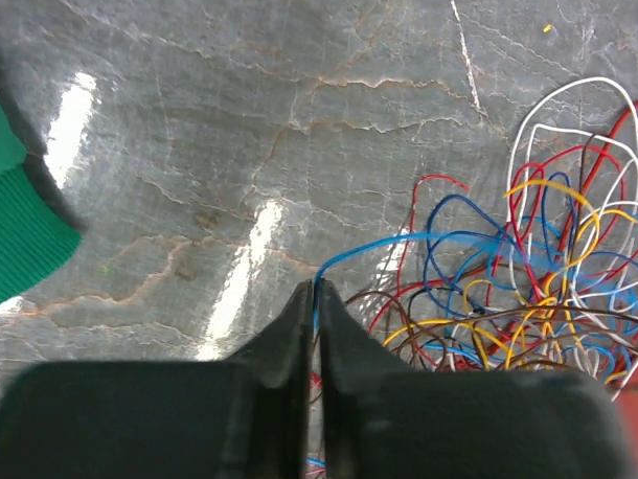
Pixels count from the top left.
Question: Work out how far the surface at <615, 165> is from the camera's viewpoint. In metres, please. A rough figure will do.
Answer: 0.28

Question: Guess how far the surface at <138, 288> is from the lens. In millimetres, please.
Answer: 183

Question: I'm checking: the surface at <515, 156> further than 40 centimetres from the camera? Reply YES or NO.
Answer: NO.

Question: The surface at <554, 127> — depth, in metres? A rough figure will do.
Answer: 0.25

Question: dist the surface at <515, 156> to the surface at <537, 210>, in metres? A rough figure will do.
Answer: 0.04

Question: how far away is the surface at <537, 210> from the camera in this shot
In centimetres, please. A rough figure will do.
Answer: 26

